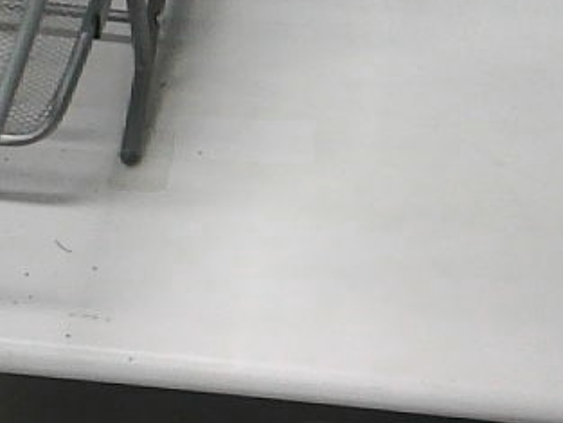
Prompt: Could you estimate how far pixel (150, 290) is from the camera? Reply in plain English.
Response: The camera is 41.9 cm from pixel (150, 290).

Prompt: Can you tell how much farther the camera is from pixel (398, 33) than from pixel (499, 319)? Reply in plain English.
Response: Pixel (398, 33) sits 10.5 cm further back.

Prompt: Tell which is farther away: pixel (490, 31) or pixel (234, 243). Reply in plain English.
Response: Pixel (490, 31) is further.

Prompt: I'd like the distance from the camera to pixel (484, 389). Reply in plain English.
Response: About 39.0 cm from the camera.

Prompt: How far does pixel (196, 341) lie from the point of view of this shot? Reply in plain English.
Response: The camera is 40.4 cm from pixel (196, 341).

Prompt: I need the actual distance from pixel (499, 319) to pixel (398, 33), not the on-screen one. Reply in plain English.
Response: Around 18.8 cm.

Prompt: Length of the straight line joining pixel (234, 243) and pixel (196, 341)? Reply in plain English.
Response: Best guess: 5.5 cm.

